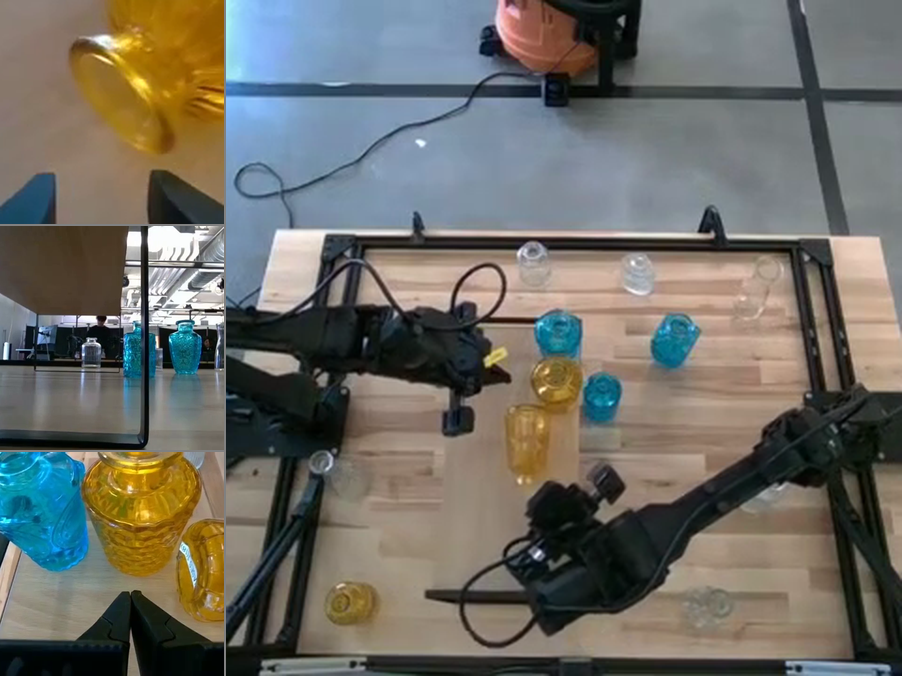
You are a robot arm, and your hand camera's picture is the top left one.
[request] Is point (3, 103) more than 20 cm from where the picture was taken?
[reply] No.
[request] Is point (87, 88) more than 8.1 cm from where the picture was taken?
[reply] Yes.
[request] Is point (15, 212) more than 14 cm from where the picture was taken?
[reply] No.
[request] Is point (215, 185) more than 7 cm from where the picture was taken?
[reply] Yes.
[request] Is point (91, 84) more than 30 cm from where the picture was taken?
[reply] No.
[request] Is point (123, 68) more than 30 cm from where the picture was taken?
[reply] No.
